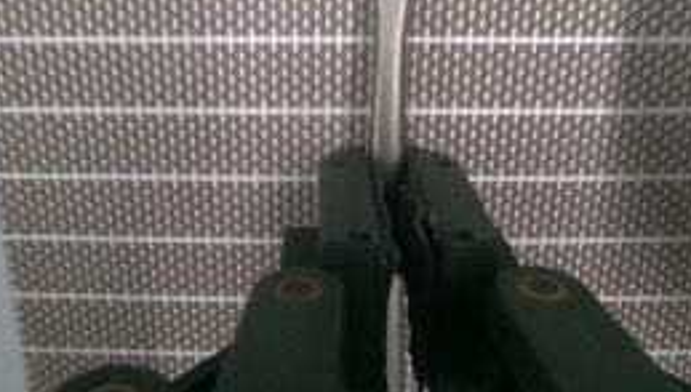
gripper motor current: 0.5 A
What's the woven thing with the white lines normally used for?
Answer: It looks like a placemat, which normally protects a table and goes under dishes and cutlery.
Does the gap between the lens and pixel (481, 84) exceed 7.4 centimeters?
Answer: Yes.
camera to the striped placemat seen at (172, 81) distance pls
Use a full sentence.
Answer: Looking through the camera, the striped placemat seen at (172, 81) is about 10.3 centimeters away.
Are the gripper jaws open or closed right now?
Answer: Closed on something thin
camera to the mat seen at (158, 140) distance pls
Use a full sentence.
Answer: Relative to the camera, the mat seen at (158, 140) sits at a depth of 10.8 centimeters.
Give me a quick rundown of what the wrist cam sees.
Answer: A black two-finger gripper is holding a thin silver metal piece that looks like a utensil handle. Behind it is a brownish-grey woven surface with evenly spaced white lines, and a pale strip shows at the lower left edge.
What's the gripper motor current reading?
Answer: The gripper motor current is 0.5 A.
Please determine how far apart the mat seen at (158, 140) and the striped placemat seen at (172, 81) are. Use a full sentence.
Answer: A string stretched from the mat seen at (158, 140) to the striped placemat seen at (172, 81) would measure 1.2 centimeters.
